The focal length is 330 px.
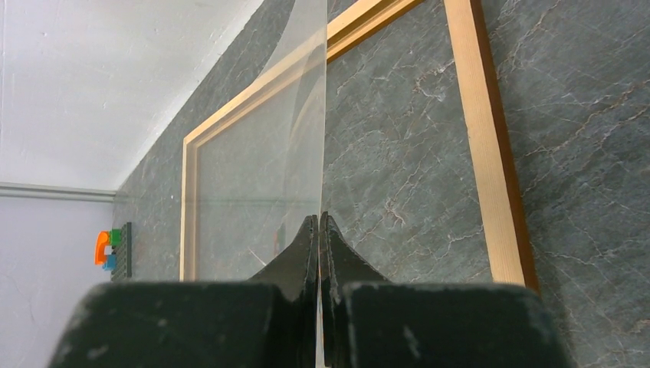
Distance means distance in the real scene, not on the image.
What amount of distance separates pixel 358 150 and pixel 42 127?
2.282 feet

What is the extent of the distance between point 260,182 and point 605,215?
0.296m

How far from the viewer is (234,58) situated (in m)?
0.452

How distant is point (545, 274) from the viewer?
6.57 inches

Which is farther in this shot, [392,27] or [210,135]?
[210,135]

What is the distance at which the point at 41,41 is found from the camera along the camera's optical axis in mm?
460

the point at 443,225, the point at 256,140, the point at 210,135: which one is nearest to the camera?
the point at 443,225

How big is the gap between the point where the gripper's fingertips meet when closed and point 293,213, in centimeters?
17.0

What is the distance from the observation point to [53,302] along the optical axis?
2.722 ft

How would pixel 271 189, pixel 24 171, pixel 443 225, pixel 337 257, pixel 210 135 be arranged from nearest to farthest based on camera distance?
pixel 337 257 → pixel 443 225 → pixel 271 189 → pixel 210 135 → pixel 24 171

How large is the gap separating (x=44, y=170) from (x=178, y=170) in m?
0.497

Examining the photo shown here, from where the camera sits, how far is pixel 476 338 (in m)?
0.030

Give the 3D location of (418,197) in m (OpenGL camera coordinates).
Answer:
(0.064, -0.008, -0.225)

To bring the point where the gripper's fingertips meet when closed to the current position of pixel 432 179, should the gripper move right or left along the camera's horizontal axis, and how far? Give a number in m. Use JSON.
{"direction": "right", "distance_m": 0.074}

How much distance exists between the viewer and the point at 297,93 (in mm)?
329

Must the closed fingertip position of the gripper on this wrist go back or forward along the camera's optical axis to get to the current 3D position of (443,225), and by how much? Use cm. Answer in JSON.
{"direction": "forward", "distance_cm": 6.0}

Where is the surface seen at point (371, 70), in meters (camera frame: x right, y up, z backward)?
(0.039, 0.093, -0.267)

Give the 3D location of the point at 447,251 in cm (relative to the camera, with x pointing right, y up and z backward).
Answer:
(7.7, -4.1, -20.6)

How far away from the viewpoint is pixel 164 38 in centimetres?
48.4

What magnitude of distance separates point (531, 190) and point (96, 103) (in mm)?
694

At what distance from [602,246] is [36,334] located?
1089 mm

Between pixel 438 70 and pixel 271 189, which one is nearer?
pixel 438 70

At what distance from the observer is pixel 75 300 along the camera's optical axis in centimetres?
85.9

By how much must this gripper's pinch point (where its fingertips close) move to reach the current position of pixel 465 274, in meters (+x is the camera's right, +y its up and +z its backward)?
(0.086, -0.037, -0.047)

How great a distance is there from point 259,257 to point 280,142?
0.413 ft

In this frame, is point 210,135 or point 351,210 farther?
point 210,135

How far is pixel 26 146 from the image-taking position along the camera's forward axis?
69.7 cm
